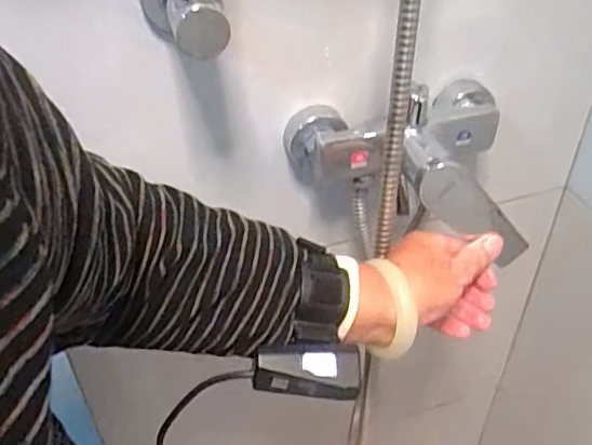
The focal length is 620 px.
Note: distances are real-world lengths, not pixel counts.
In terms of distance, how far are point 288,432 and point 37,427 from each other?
75.2 cm

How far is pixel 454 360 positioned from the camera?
1.003m

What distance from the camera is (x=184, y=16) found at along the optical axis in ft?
1.271

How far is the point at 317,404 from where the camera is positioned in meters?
0.877

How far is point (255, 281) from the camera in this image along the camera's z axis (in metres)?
0.387

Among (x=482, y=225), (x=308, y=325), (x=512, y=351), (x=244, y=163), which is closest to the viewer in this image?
(x=308, y=325)

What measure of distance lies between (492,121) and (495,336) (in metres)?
0.494

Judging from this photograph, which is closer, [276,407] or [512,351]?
[276,407]

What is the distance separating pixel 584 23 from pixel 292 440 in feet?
2.174

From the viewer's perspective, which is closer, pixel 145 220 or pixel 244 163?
pixel 145 220

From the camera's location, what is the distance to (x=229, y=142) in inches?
21.51

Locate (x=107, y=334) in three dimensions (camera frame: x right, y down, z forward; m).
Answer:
(-0.113, 0.067, 0.370)

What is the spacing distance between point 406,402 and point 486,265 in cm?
65.4

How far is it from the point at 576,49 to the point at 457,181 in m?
0.275

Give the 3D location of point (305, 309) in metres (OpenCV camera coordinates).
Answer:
(0.006, 0.057, 0.403)

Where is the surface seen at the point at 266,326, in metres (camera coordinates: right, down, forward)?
(-0.019, 0.066, 0.393)

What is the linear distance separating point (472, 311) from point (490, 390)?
21.90 inches

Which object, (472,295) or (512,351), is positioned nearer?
(472,295)

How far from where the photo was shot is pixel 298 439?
35.73 inches

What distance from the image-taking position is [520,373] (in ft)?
3.111

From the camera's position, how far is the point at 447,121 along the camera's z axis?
1.770ft

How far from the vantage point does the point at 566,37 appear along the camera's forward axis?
629mm

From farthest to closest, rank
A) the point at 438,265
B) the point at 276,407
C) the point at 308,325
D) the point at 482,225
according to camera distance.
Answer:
the point at 276,407 → the point at 482,225 → the point at 438,265 → the point at 308,325
